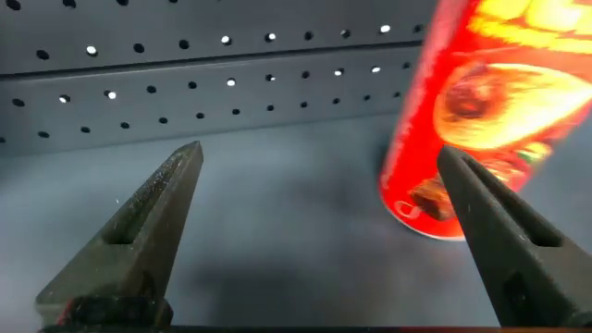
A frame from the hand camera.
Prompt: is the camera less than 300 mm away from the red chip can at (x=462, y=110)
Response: yes

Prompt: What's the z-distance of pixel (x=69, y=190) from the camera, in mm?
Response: It's about 179 mm away.

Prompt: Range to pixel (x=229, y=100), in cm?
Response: I'd estimate 20.5 cm.

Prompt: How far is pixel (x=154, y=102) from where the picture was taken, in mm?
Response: 194 mm or so.

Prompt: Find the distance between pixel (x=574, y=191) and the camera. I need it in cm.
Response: 18.4 cm or so.

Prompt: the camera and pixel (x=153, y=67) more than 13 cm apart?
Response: yes

